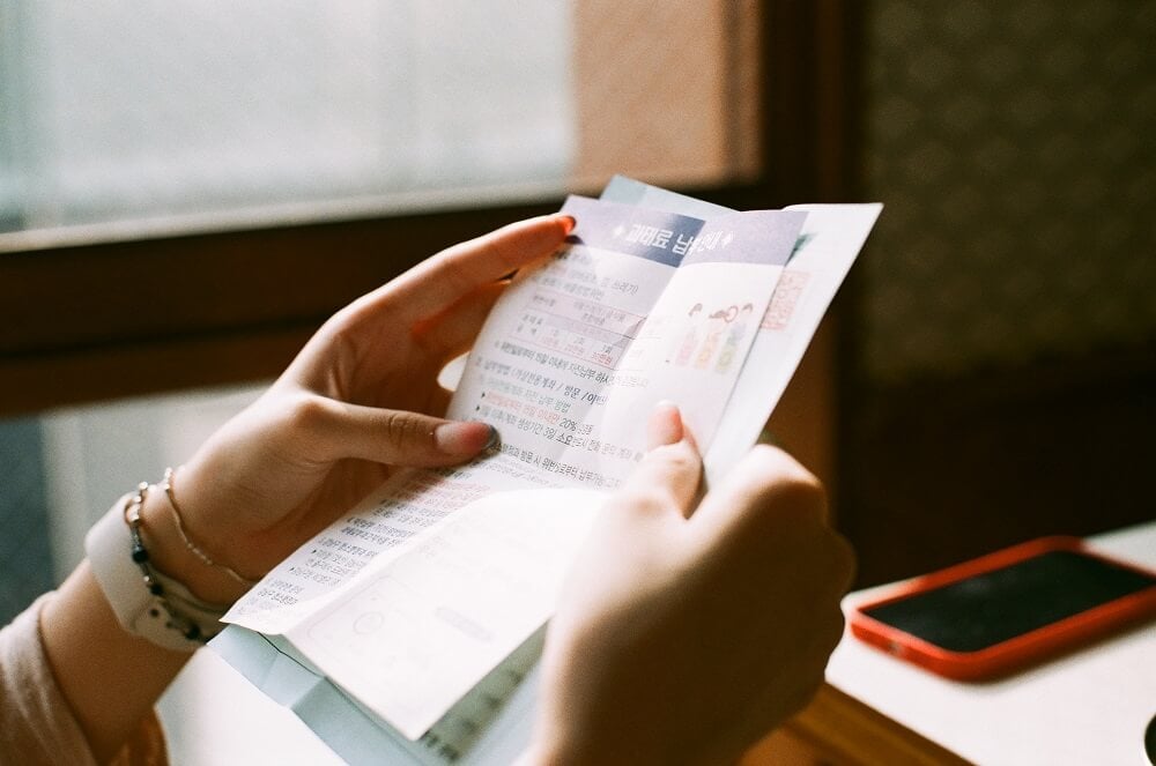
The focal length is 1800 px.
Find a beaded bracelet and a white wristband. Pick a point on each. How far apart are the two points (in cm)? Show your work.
Beaded bracelet: pixel (155, 577), depth: about 58.7 cm
White wristband: pixel (138, 592), depth: about 59.1 cm
Difference in the image plane: about 0.8 cm
Depth difference = 59.1 - 58.7 = 0.4 cm
Straight-line distance = sqrt(difference in the image plane^2 + depth difference^2) = sqrt(0.8^2 + 0.4^2) = 0.9 cm
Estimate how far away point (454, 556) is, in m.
0.502
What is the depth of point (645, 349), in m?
0.523
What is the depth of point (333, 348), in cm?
58.3
